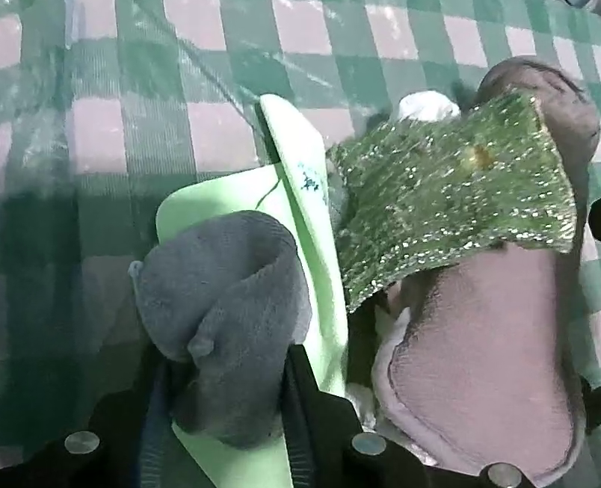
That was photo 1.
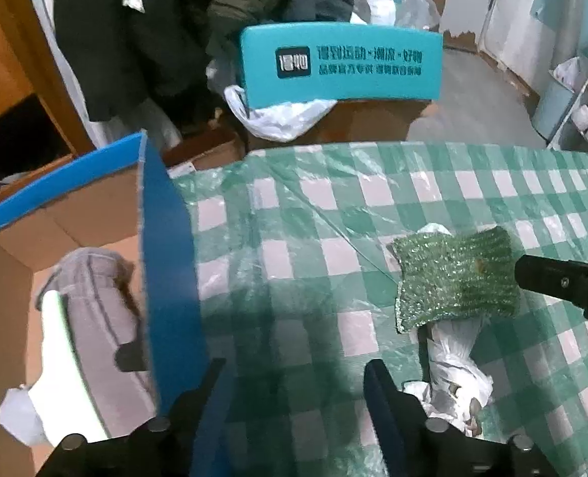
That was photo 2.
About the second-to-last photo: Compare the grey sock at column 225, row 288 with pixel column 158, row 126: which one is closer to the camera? The grey sock at column 225, row 288 is nearer.
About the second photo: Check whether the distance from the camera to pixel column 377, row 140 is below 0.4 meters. no
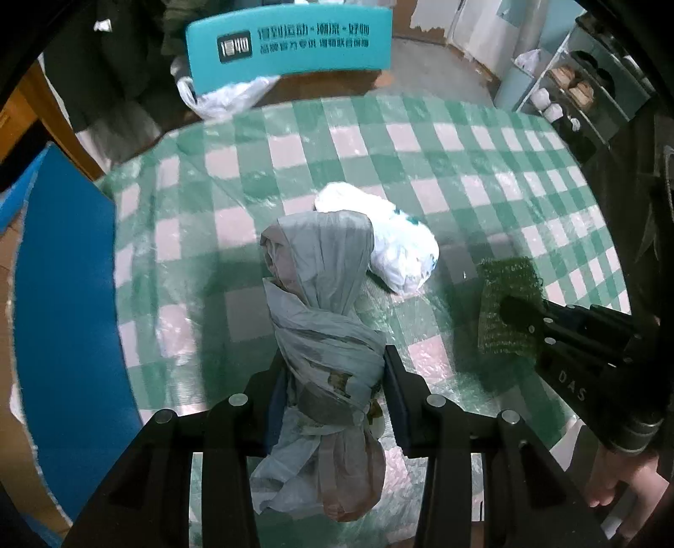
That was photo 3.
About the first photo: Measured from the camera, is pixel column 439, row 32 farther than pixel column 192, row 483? yes
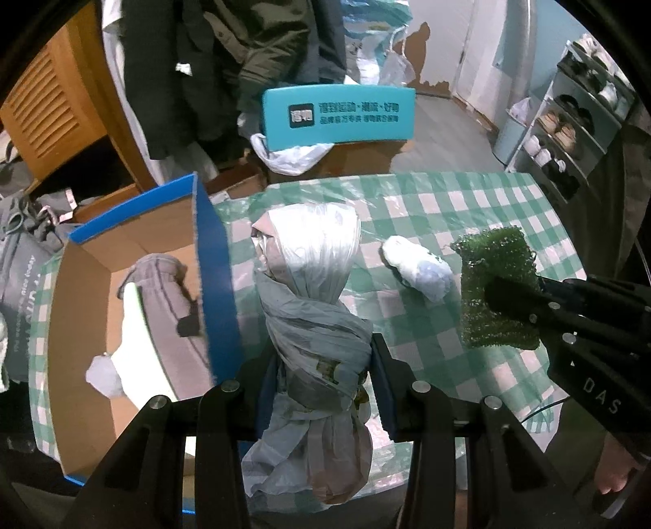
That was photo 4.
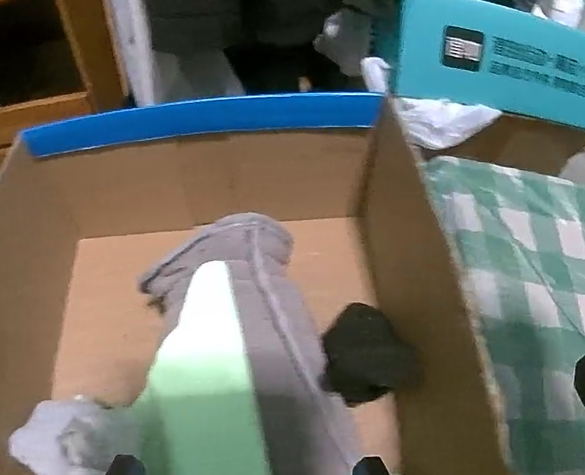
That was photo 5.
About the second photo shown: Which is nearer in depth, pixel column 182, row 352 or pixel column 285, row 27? Pixel column 182, row 352, it seems.
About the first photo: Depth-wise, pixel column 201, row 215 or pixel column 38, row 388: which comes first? Pixel column 38, row 388, by the look of it.
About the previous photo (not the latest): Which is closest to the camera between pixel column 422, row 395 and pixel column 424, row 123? Pixel column 422, row 395, it seems.
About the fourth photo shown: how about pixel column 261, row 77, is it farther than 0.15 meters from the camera yes
